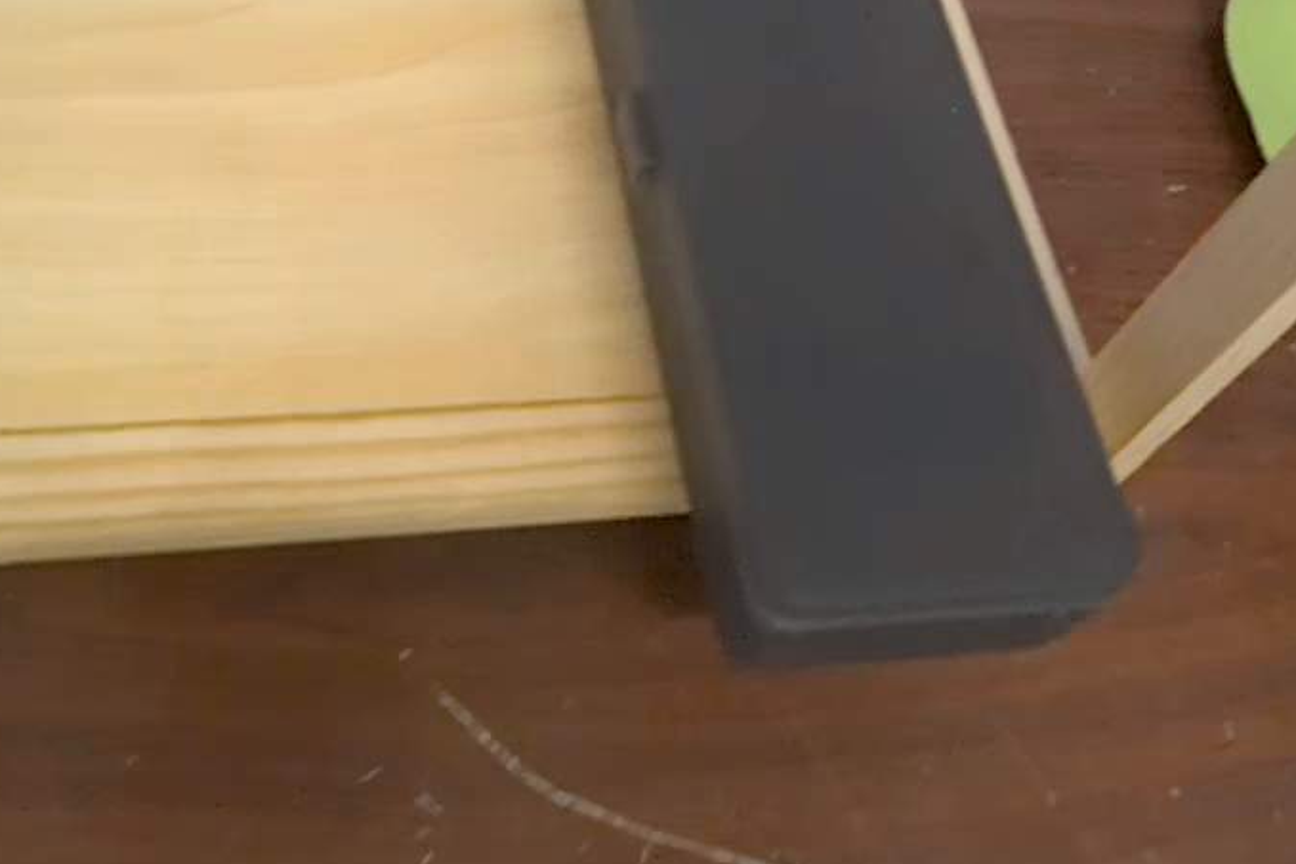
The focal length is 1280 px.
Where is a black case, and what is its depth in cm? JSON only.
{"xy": [909, 510], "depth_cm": 21.5}
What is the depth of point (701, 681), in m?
0.247
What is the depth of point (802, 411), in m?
0.221
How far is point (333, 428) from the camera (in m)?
0.232
